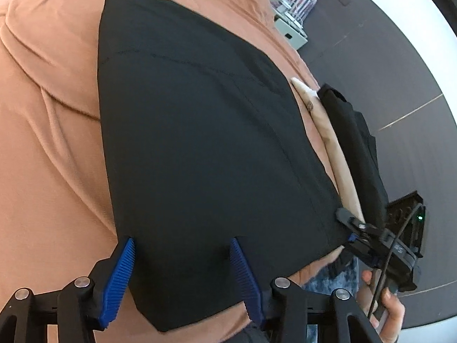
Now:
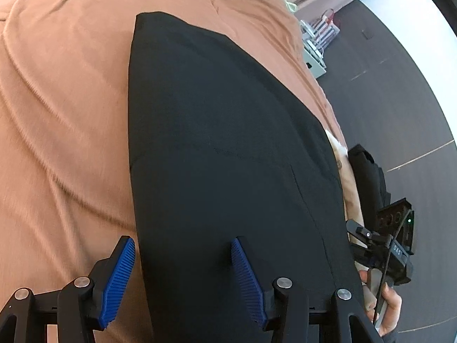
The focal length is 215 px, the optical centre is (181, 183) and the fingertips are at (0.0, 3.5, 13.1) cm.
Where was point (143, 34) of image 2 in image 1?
[110, 10]
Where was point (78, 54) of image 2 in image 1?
[62, 27]
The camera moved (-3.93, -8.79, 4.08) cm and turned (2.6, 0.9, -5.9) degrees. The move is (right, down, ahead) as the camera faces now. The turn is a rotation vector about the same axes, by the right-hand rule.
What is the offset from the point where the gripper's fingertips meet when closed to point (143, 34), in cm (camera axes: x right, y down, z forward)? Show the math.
In image 1: (110, 10)
Lens distortion: too large to triangulate
Depth by eye ≈ 17.1 cm
Right of the camera ≈ -3.7 cm
Down from the camera ≈ -14.7 cm
Offset = (right, down, depth) − fingertips = (-3.7, -14.7, 17.1) − (0.0, 3.5, 13.1) = (-3.7, -18.2, 4.0) cm
Between the fingers? no
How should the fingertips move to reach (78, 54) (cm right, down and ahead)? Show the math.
In image 1: (62, 27)
Lens distortion: too large to triangulate
Depth by eye ≈ 15.9 cm
Right of the camera ≈ -9.8 cm
Down from the camera ≈ -12.3 cm
Offset = (right, down, depth) − fingertips = (-9.8, -12.3, 15.9) − (0.0, 3.5, 13.1) = (-9.8, -15.8, 2.8) cm
Between the fingers? no
